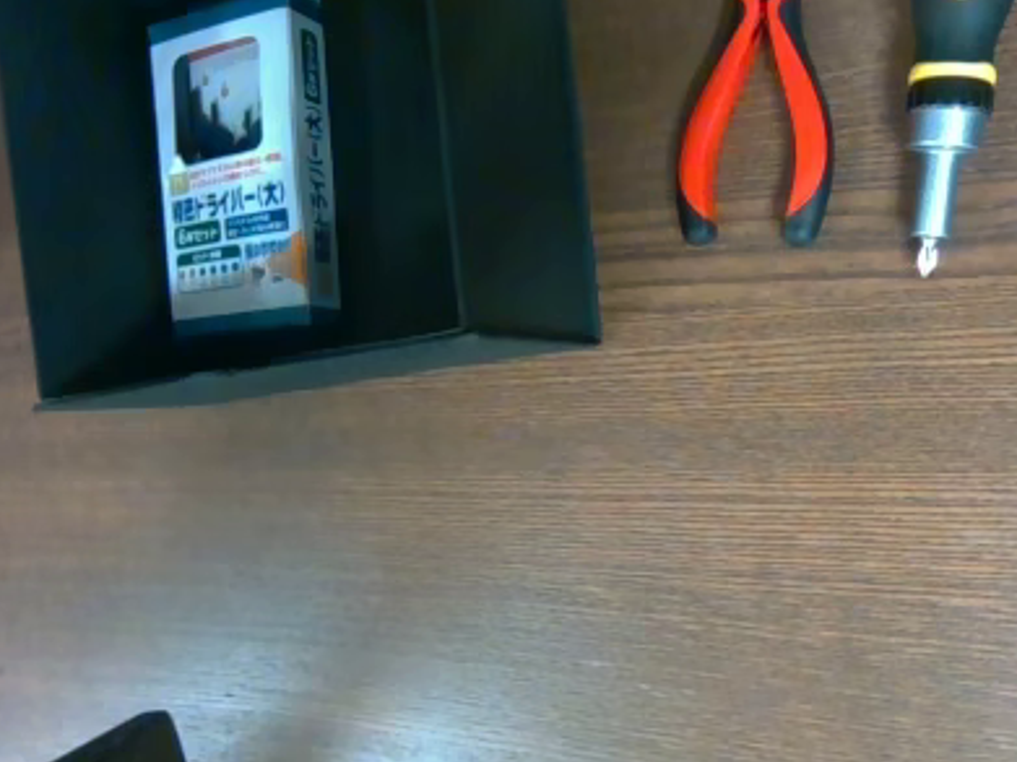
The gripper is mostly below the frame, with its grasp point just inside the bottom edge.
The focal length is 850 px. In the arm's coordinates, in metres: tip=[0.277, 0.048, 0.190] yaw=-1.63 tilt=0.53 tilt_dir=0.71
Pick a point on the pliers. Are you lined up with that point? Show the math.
Pliers: pixel (716, 100)
Going straight down, the gripper lands at: (864, 522)
Gap right in the picture ≈ -0.049 m
Gap up in the picture ≈ 0.139 m
Picture right, in the arm's axes = (cos(yaw), sin(yaw)) = (cos(-1.63), sin(-1.63)) = (-0.059, -0.998)
Picture up, in the arm's axes = (-sin(yaw), cos(yaw)) = (0.998, -0.059)
Move = gap right · picture right + gap up · picture up = -0.049 · (-0.059, -0.998) + 0.139 · (0.998, -0.059) = (0.142, 0.041) m
New position = tip + move = (0.277, 0.048) + (0.142, 0.041) = (0.419, 0.089) m
Length of the move = √(0.142² + 0.041²) = 0.148 m
Lined up (within 0.02 m)? 0.148 ≥ 0.02, so no
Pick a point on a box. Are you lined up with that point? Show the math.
Box: pixel (243, 128)
Going straight down, the gripper lands at: (864, 522)
Gap right in the picture ≈ -0.243 m
Gap up in the picture ≈ 0.148 m
Picture right, in the arm's axes = (cos(yaw), sin(yaw)) = (cos(-1.63), sin(-1.63)) = (-0.059, -0.998)
Picture up, in the arm's axes = (-sin(yaw), cos(yaw)) = (0.998, -0.059)
Move = gap right · picture right + gap up · picture up = -0.243 · (-0.059, -0.998) + 0.148 · (0.998, -0.059) = (0.162, 0.234) m
New position = tip + move = (0.277, 0.048) + (0.162, 0.234) = (0.439, 0.282) m
Length of the move = √(0.162² + 0.234²) = 0.285 m
Lined up (within 0.02 m)? 0.285 ≥ 0.02, so no
